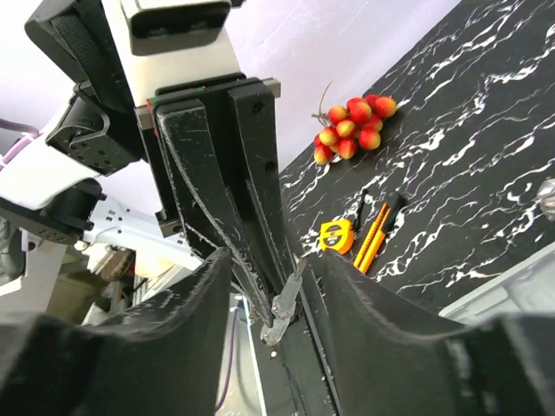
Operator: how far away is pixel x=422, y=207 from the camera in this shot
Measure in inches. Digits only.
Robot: 20.2
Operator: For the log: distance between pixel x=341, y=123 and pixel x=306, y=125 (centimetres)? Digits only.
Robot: 18.1
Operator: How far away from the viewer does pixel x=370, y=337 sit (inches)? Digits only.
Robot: 2.1
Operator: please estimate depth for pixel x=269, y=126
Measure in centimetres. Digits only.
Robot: 18.4
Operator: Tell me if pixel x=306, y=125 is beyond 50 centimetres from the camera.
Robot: Yep.
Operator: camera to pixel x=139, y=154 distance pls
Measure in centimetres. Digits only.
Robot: 28.8
